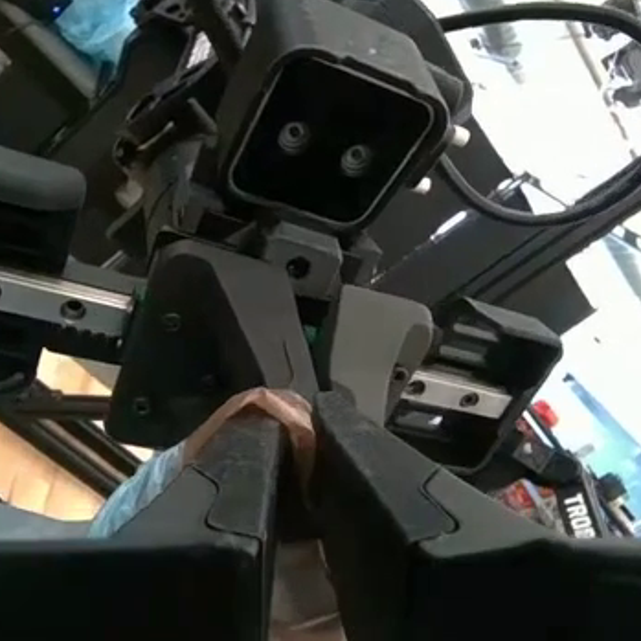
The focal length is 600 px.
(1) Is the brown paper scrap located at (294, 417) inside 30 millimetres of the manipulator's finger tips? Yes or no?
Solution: Yes
